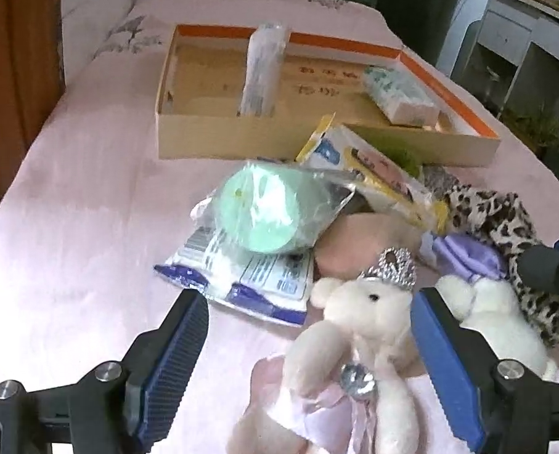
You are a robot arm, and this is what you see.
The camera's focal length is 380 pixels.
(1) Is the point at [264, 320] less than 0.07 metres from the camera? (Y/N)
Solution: N
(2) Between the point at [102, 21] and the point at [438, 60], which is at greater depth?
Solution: point at [438, 60]
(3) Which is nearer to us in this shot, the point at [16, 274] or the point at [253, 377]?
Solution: point at [253, 377]
